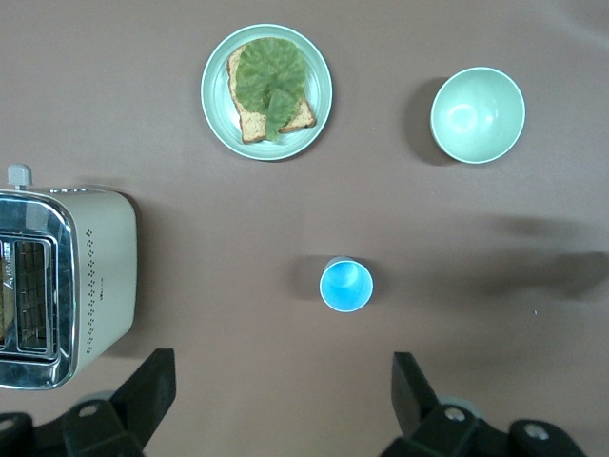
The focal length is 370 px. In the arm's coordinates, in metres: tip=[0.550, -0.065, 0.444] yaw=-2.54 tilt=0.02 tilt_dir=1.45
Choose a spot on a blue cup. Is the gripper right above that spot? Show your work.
Blue cup: pixel (345, 283)
Where the gripper would land: (305, 242)
Offset right in the picture ≈ 0.066 m
Offset up in the picture ≈ -0.067 m
Picture right, in the arm's axes = (cos(yaw), sin(yaw)) = (cos(-2.54), sin(-2.54)) = (-0.824, -0.566)
Picture up, in the arm's axes = (-sin(yaw), cos(yaw)) = (0.566, -0.824)
Move = offset right * picture right + offset up * picture up = 0.066 * (-0.824, -0.566) + (-0.067) * (0.566, -0.824) = (-0.092, 0.018) m
Goal = tip + move = (0.550, -0.065) + (-0.092, 0.018) = (0.458, -0.047) m
Length of the move = sqrt((-0.092)^2 + 0.018^2) = 0.094 m
Lined up (within 0.02 m)? 0.094 >= 0.02, so no
